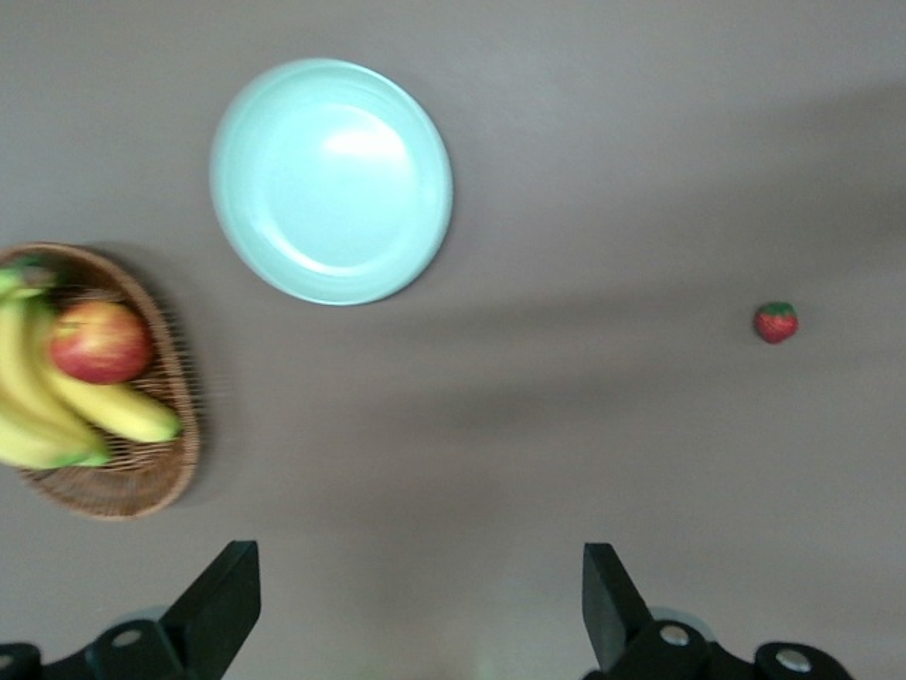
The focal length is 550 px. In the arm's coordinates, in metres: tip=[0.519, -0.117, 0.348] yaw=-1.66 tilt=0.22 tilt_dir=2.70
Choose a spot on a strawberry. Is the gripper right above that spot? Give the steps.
Strawberry: pixel (775, 318)
Going straight down, the gripper lands at: (474, 300)
Error right in the picture ≈ 0.260 m
Error up in the picture ≈ -0.013 m
Picture right, in the arm's axes = (cos(yaw), sin(yaw)) = (cos(-1.66), sin(-1.66)) = (-0.089, -0.996)
Picture up, in the arm's axes = (-sin(yaw), cos(yaw)) = (0.996, -0.089)
Move = error right * picture right + error up * picture up = 0.260 * (-0.089, -0.996) + (-0.013) * (0.996, -0.089) = (-0.036, -0.258) m
Target = tip + move = (0.519, -0.117) + (-0.036, -0.258) = (0.483, -0.375) m
Length of the move = sqrt((-0.036)^2 + (-0.258)^2) = 0.260 m
Lined up (within 0.02 m)? 0.260 >= 0.02, so no
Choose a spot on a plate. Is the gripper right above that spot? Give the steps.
Plate: pixel (331, 180)
Going straight down, the gripper lands at: (474, 300)
Error right in the picture ≈ -0.122 m
Error up in the picture ≈ 0.109 m
Picture right, in the arm's axes = (cos(yaw), sin(yaw)) = (cos(-1.66), sin(-1.66)) = (-0.089, -0.996)
Picture up, in the arm's axes = (-sin(yaw), cos(yaw)) = (0.996, -0.089)
Move = error right * picture right + error up * picture up = -0.122 * (-0.089, -0.996) + 0.109 * (0.996, -0.089) = (0.119, 0.112) m
Target = tip + move = (0.519, -0.117) + (0.119, 0.112) = (0.638, -0.005) m
Length of the move = sqrt(0.119^2 + 0.112^2) = 0.163 m
Lined up (within 0.02 m)? 0.163 >= 0.02, so no
